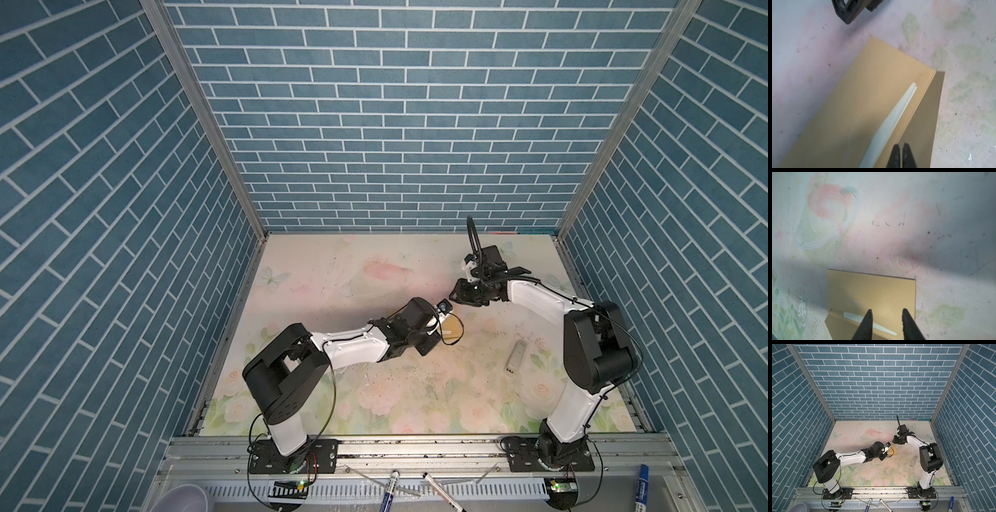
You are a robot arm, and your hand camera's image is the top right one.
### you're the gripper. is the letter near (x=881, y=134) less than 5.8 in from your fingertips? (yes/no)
Yes.

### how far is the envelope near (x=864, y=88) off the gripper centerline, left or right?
Left: 2 in.

